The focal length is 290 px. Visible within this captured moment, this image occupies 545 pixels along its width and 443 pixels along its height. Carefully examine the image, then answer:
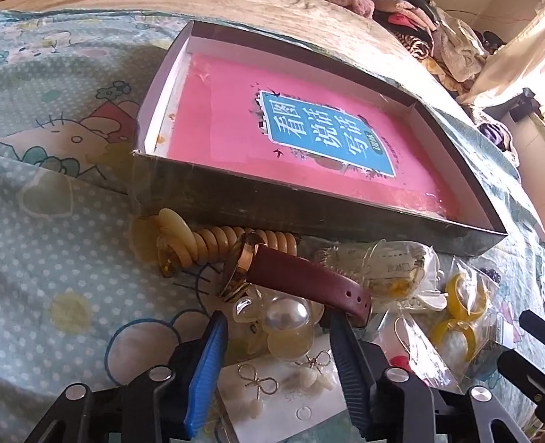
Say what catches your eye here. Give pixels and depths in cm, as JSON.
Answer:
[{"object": "maroon watch strap", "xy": [306, 279], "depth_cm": 11.2}, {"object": "earring card", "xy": [278, 397], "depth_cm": 10.6}, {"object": "pearl hair clip", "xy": [285, 322], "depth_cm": 10.5}]

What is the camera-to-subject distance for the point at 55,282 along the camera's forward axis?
99 mm

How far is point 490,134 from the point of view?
1.227m

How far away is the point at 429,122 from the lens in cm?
31.8

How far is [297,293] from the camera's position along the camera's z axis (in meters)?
0.110

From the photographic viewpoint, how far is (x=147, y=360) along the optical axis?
10.2cm

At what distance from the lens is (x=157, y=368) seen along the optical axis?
0.072m

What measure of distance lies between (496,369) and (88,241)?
0.876ft

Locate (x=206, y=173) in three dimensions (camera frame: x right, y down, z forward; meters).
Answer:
(-0.027, -0.020, 0.115)

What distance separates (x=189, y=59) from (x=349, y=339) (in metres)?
0.277

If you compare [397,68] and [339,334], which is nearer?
[339,334]

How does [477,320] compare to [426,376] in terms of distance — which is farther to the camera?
[477,320]

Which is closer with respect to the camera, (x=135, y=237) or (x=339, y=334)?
(x=339, y=334)

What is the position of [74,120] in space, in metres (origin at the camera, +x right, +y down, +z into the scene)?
(-0.136, -0.073, 0.159)

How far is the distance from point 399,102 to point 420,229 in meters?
0.248

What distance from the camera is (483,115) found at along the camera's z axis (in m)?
1.305

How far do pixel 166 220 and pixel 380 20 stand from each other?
179.6cm

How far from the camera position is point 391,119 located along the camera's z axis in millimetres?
334
